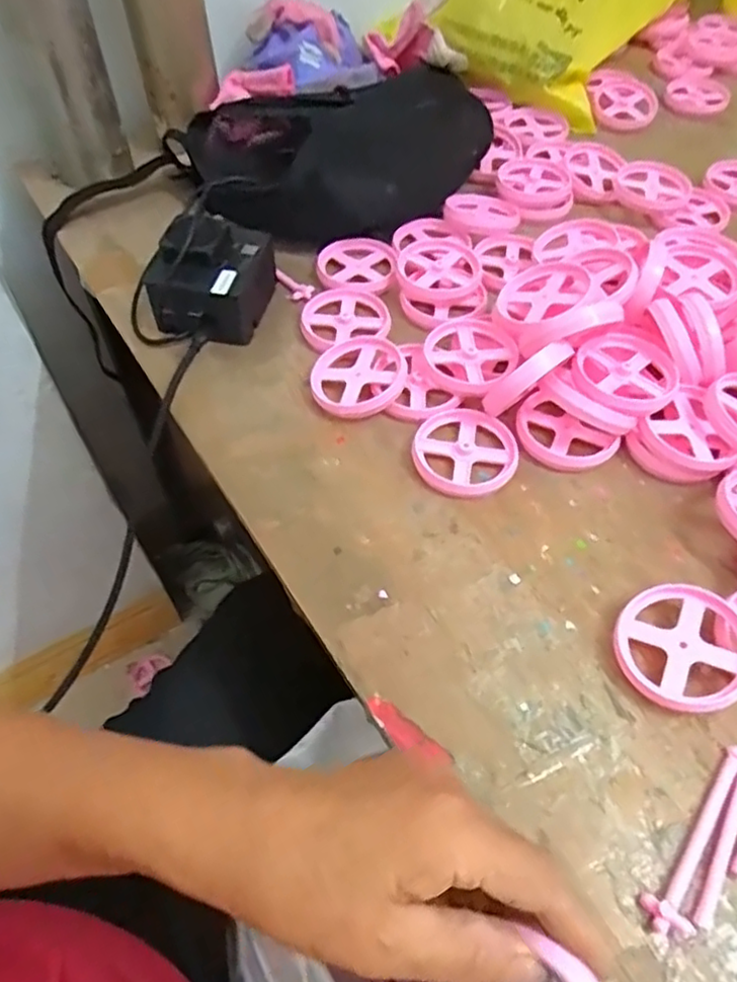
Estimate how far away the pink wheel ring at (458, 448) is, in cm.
41.1
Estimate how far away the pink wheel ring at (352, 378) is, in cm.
44.0
